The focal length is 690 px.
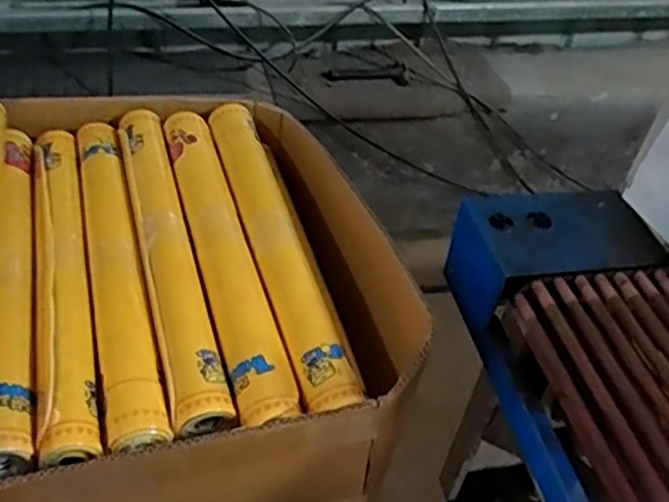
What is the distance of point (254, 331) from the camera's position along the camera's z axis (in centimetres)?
73.3

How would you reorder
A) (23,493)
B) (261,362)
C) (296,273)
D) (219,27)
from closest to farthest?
1. (23,493)
2. (261,362)
3. (296,273)
4. (219,27)

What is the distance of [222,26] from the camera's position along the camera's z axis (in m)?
1.480

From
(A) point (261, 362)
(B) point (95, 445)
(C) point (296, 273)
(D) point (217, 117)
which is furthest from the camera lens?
(D) point (217, 117)

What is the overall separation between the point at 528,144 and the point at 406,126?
32.8cm

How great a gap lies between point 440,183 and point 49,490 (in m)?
1.314

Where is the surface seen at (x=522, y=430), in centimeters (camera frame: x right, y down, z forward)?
(19.2, 18.4, 70.1)

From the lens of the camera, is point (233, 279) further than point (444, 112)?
No

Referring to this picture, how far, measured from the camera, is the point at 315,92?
154.3cm

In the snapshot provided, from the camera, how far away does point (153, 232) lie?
81.0 cm

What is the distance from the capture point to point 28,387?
26.21 inches

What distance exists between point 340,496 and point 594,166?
1371 millimetres

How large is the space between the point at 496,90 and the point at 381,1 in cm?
36.2

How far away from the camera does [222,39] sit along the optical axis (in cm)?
154.4

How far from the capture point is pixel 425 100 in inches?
62.68

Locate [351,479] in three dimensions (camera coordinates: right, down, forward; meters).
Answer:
(0.017, 0.228, 0.679)

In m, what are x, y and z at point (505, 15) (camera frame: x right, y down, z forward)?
(0.391, -0.540, 1.583)

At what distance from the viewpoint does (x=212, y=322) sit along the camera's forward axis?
0.741 meters

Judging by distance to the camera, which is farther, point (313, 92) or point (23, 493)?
point (313, 92)

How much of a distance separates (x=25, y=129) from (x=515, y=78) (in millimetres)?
1193

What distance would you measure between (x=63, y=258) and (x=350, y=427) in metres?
0.392

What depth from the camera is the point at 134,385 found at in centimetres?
66.3

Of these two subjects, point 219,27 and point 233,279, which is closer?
point 233,279
